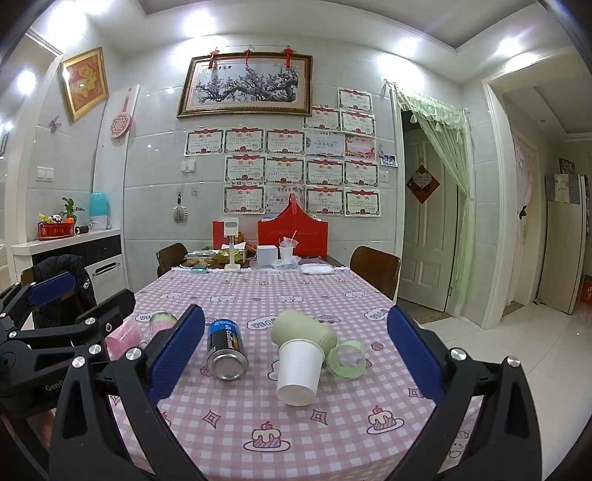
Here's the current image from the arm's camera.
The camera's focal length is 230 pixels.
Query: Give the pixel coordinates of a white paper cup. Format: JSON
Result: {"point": [298, 372]}
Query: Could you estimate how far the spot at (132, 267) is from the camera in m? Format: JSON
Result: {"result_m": 1.43}
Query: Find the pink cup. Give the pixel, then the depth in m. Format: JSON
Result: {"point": [124, 339], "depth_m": 0.30}
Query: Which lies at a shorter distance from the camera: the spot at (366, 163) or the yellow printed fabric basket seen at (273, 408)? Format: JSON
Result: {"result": null}
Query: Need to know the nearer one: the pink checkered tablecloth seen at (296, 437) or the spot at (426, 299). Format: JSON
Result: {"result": "pink checkered tablecloth seen at (296, 437)"}
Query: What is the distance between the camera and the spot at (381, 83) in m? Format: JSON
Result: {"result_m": 1.47}
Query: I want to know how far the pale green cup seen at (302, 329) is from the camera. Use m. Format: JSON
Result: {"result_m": 0.38}
